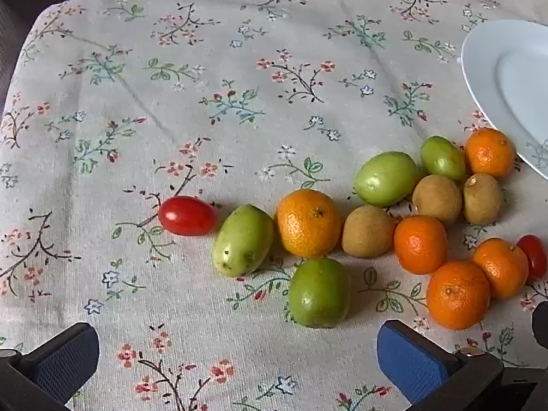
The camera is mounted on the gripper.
Operator: Is the cherry tomato seen at 183,214 less than 4 centimetres wide from edge to edge? (yes/no)
Robot: Yes.
Operator: In the robot's view, is the smooth green fruit seen at 243,244 narrower than 1.3 centimetres? (yes/no)
Robot: No.
